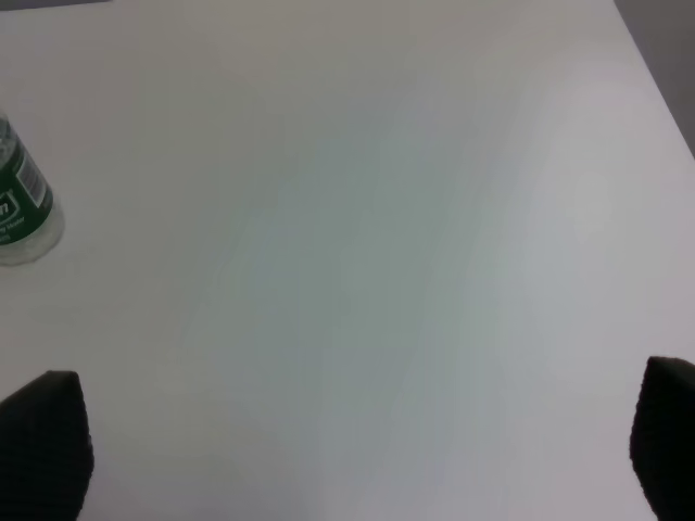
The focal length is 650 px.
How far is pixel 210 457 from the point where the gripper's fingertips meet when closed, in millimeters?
255

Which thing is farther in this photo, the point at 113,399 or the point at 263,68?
the point at 263,68

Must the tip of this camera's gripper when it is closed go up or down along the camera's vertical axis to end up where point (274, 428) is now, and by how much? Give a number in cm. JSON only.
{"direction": "down", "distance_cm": 6.0}

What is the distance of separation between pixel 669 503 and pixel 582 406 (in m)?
0.272

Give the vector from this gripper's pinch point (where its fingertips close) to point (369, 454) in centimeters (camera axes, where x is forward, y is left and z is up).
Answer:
(23.2, -0.9, -7.1)

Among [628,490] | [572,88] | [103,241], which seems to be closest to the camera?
[628,490]

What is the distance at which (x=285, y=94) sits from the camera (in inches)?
20.71

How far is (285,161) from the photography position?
0.483m

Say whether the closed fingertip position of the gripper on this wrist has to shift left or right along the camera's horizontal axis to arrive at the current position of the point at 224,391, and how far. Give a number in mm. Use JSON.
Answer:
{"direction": "left", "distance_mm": 74}

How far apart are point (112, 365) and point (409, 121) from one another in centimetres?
28.0

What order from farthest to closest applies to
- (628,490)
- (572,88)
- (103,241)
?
(572,88), (103,241), (628,490)

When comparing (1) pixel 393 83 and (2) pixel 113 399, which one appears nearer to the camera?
(2) pixel 113 399

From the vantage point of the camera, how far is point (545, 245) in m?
0.436

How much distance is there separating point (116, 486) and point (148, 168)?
23.2cm

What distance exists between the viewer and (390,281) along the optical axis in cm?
42.0

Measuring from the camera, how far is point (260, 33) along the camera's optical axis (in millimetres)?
572

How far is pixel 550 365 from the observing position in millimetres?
384

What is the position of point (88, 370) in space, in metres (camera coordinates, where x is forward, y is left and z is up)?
(0.385, 0.149, -0.062)

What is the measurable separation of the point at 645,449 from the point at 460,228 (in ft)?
1.092

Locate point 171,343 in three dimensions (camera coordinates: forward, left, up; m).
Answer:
(0.395, 0.105, -0.048)

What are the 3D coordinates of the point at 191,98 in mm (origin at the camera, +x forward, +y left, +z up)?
(523, 122, 132)

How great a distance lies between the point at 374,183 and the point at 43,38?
32.3cm

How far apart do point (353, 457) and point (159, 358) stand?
0.129 metres

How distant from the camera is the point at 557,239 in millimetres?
439

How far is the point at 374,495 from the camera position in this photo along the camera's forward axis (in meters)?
0.339

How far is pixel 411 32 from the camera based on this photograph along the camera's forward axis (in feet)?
1.883

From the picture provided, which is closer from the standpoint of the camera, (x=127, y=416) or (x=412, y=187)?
(x=127, y=416)
